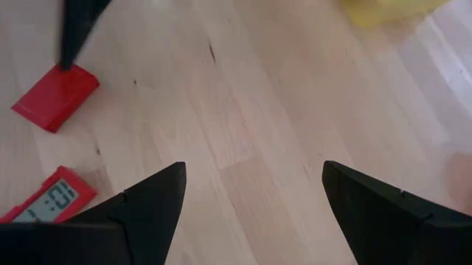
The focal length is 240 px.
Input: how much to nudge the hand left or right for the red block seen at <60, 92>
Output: To be in line with the red block seen at <60, 92>, the fingertips should slide 0.17 meters left.
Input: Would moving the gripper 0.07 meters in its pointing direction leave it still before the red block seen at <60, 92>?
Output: yes
